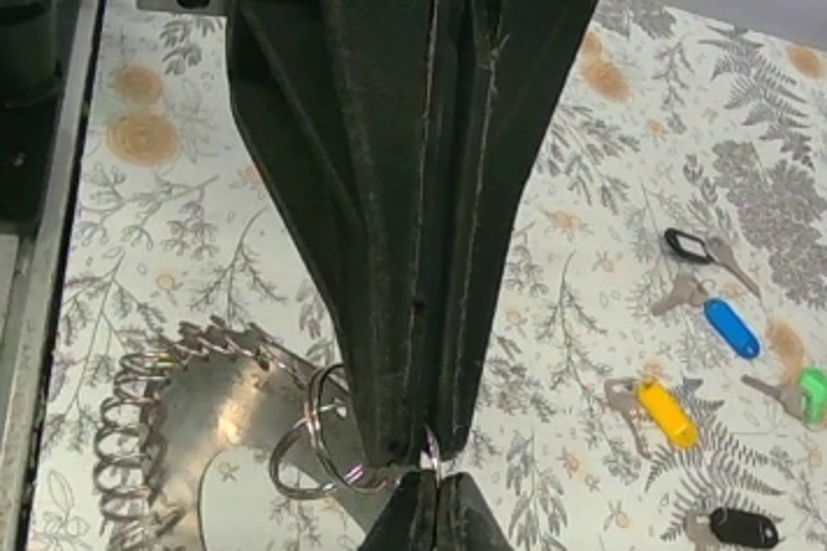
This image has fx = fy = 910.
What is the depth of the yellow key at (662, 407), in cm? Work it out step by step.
True size ≈ 4.9 cm
Edge pixels: (642, 382), (694, 445)
Size in the image = √((694 − 642)² + (445 − 382)²) = 82 px
Distance from the camera = focal length × true size ÷ size in the image = 910 × 4.9 ÷ 82 = 54.4 cm
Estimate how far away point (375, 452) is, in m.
0.15
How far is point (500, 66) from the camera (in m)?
0.12
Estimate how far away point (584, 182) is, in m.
0.63
